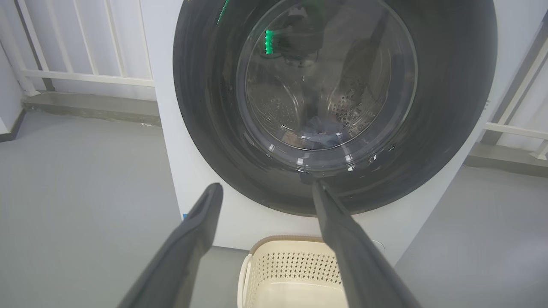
Input: depth of the clothes at (319, 131)
Use cm.
Output: 41.4
Input: depth of the spot at pixel (381, 195)
Use cm.
Output: 40.1
Input: depth of the spot at pixel (441, 139)
Use cm.
Output: 34.3
Input: depth of the spot at pixel (82, 262)
Use cm.
Output: 53.4
Input: depth of the spot at pixel (258, 188)
Use cm.
Output: 43.0
Input: depth of the spot at pixel (482, 36)
Use cm.
Output: 26.2
Input: Is the spot at pixel (491, 223) more than 40 cm from where the picture was taken?
Output: yep
Input: Camera-to-spot at pixel (302, 18) range? Use cm.
Output: 30.9
